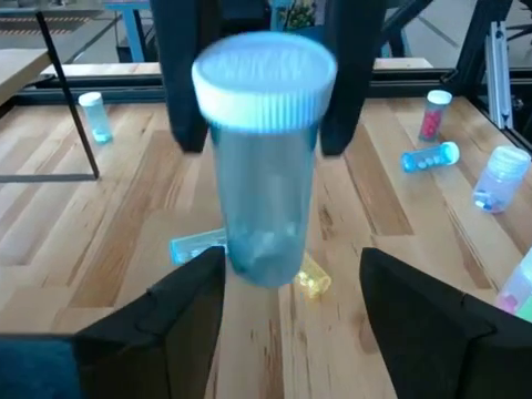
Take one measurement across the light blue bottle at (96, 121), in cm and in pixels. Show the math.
Real size ≈ 6.6 cm
Endpoints: (88, 93), (103, 143)
Apparent size = √((103 − 88)² + (143 − 93)²) = 52 px
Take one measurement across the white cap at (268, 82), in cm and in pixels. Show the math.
Real size ≈ 3.2 cm
Endpoints: (194, 82), (333, 82)
Apparent size = 333 − 194 = 139 px
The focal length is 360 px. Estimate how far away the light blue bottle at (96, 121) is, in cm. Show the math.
Depth = focal length × real size / apparent size = 360 × 6.6 / 52 = 45.7 cm
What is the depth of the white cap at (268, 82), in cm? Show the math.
Depth = focal length × real size / apparent size = 360 × 3.2 / 139 = 8.3 cm
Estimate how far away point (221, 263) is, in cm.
9.3
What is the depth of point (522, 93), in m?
0.571
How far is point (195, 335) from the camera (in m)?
0.073
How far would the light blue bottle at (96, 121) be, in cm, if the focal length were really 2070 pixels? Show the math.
Depth = focal length × real size / apparent size = 2070 × 6.6 / 52 = 262.7 cm
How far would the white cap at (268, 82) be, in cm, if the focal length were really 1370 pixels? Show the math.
Depth = focal length × real size / apparent size = 1370 × 3.2 / 139 = 31.5 cm
